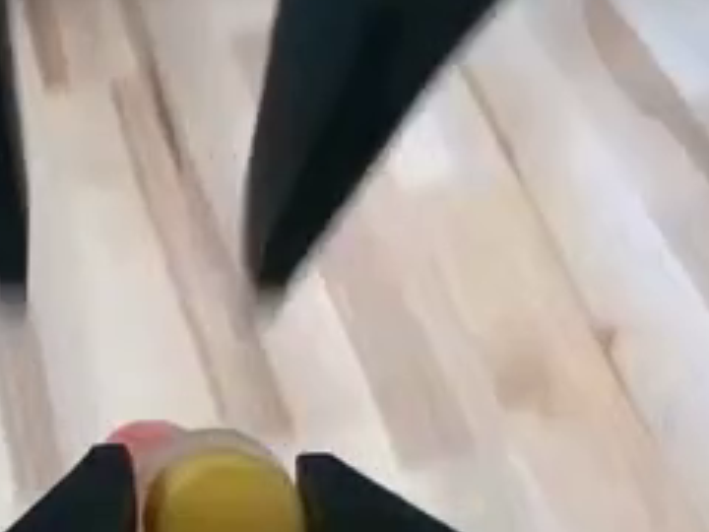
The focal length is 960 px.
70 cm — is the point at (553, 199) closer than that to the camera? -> Yes.
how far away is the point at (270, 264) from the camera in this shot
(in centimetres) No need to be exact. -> 14 cm.
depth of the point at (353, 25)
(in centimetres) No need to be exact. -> 12 cm.
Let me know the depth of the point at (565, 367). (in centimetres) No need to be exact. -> 37 cm.
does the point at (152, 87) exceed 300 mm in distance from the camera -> Yes.
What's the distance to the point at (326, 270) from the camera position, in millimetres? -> 379 mm.
